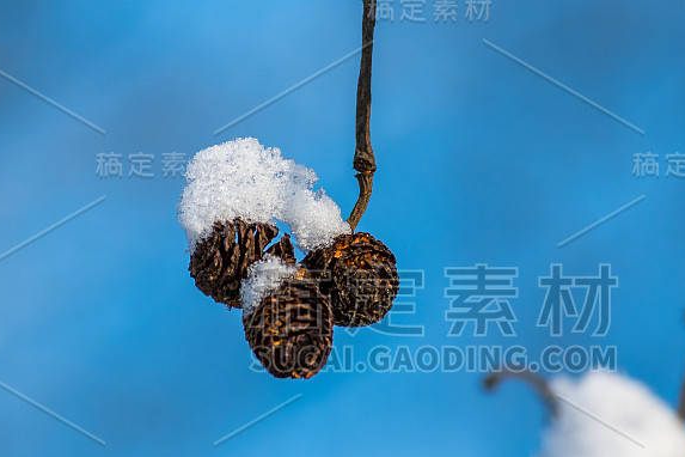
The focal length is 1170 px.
Tell me the distance from the camera to the spot at pixel (x=309, y=363).
15.2 cm
Report the depth difference of the spot at pixel (x=230, y=244) with respect to the spot at pixel (x=658, y=444).
8.1 cm
Find the real distance, not the image one, between the cluster of alder cones located at (x=300, y=294) and the dark brown seed pod located at (x=291, y=329).
0.6 cm
Are the camera and the cluster of alder cones located at (x=300, y=294) less than 25 cm apart?
Yes
Estimate, in the real 3D scene, the distance from the spot at pixel (x=309, y=363) to the spot at pixel (x=254, y=255).
2.0 cm
